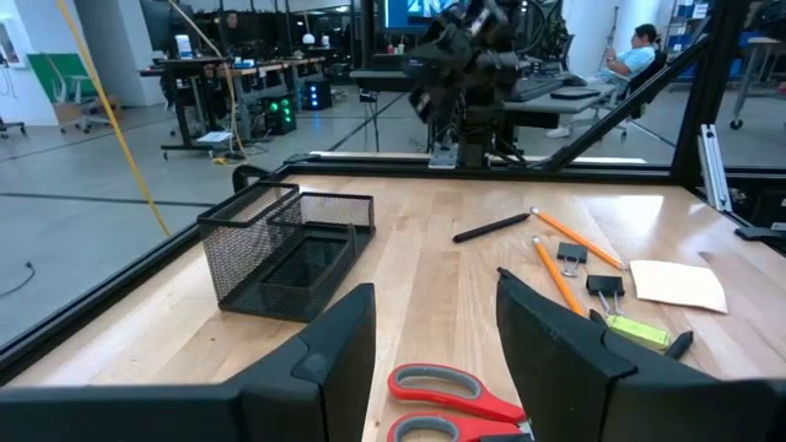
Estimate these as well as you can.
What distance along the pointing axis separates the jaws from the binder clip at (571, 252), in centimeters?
About 32.1 cm.
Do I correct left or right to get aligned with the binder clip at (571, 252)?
Right.
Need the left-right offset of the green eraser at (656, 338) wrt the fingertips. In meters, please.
0.207 m right.
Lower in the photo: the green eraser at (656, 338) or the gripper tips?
The green eraser at (656, 338).
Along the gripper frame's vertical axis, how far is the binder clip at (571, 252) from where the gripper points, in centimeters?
13.0 cm down.
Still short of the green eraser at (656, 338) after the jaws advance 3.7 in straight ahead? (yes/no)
Yes.
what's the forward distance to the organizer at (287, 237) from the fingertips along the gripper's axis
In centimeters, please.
About 29.3 cm.
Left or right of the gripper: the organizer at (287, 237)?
Left.
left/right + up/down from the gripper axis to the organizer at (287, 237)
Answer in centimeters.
12.5 cm left, then 10.1 cm down.
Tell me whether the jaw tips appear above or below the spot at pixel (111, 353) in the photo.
Above.
